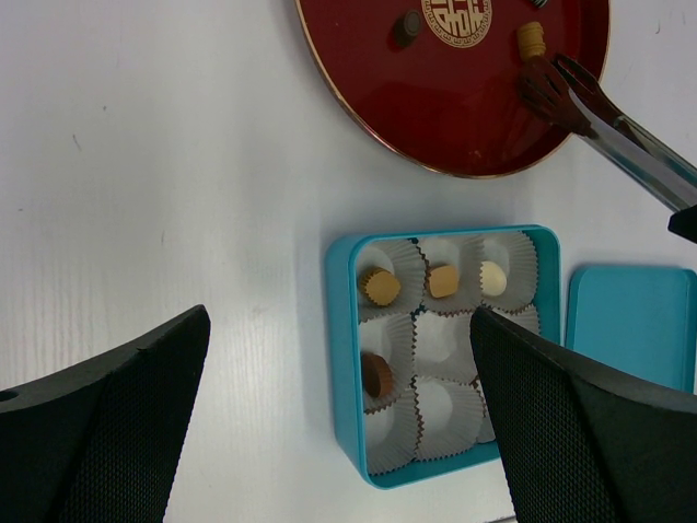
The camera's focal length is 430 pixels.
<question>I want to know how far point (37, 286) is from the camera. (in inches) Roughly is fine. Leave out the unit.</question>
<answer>11</answer>
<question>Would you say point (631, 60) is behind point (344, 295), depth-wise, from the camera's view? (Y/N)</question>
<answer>Y.</answer>
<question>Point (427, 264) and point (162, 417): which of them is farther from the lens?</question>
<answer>point (427, 264)</answer>
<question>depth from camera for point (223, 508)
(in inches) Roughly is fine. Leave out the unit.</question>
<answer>13</answer>
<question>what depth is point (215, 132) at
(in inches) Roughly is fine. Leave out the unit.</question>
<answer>12</answer>
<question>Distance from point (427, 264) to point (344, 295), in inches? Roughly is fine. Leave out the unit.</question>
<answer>3</answer>
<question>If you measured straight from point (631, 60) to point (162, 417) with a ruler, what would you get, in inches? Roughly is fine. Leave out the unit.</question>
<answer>21</answer>
